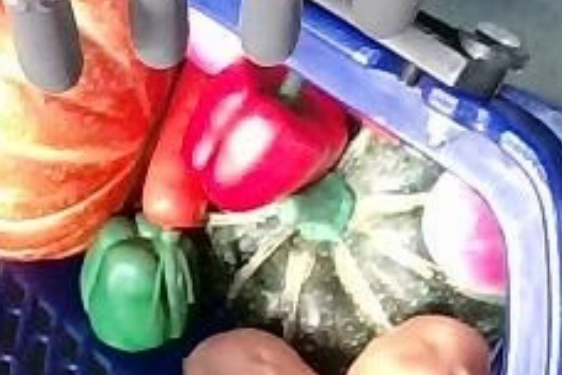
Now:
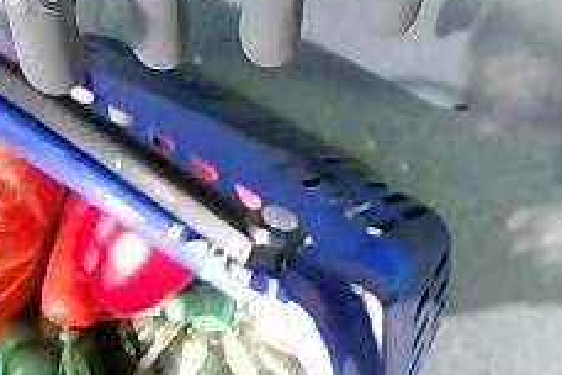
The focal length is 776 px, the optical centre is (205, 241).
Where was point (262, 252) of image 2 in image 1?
[476, 71]
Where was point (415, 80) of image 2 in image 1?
out of view
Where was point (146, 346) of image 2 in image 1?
[247, 255]
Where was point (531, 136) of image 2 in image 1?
out of view
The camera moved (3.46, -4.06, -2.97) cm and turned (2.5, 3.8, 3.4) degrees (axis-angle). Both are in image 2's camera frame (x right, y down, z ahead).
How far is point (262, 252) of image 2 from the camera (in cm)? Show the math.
Match in image 1: (476, 71)
Lens distortion: small
Without the rotation = (476, 71) rotated by (-2.5, -3.8, -3.4) degrees = (408, 95)
Disparity in y = 95 − 252 = -157 px
Pixels from centre = 95 − 241 = -146 px
Depth = (focal length × move down − pixels from centre × move ahead) / disparity = (776 × (-4.06) − (-146) × (-2.97)) / (-157) = (-3150.56 − 433.62) / (-157) = -3584.18 / (-157) = 22.8 cm
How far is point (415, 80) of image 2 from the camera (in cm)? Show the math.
Match in image 1: out of view, so can't triangulate
Depth by eye ≈ 56.8 cm
